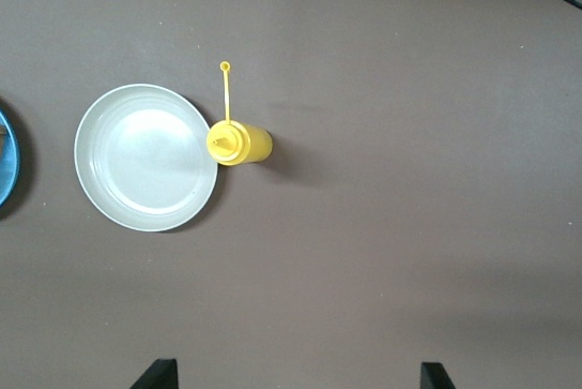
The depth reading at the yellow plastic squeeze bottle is 43.0 centimeters.
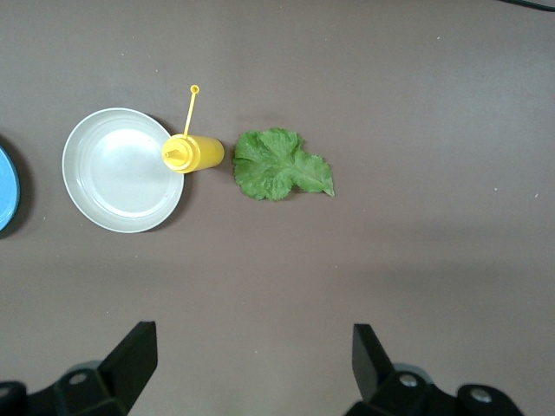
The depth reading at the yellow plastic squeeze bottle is 38.9 centimeters.
